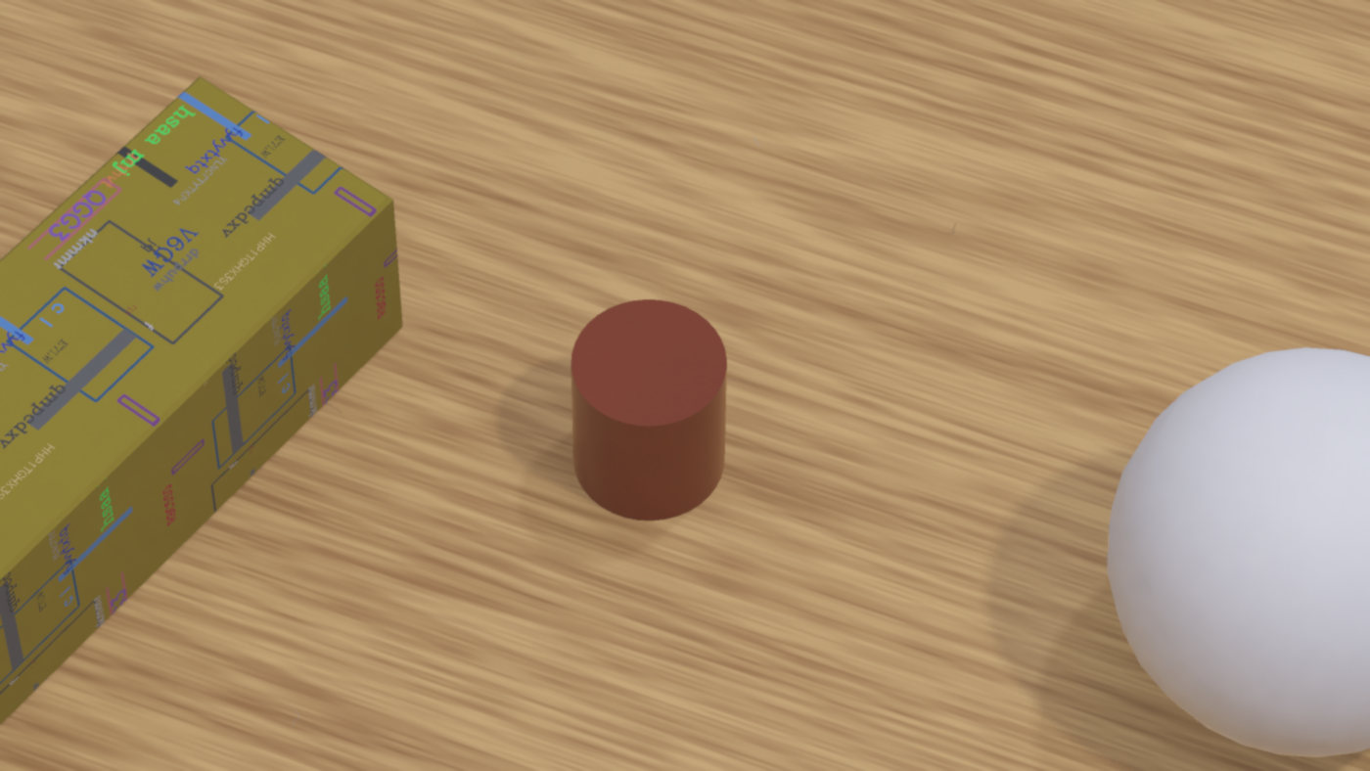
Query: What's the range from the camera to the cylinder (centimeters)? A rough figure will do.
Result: Approximately 78cm.
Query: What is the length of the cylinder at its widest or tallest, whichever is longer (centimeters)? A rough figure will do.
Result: It measures roughly 4cm.
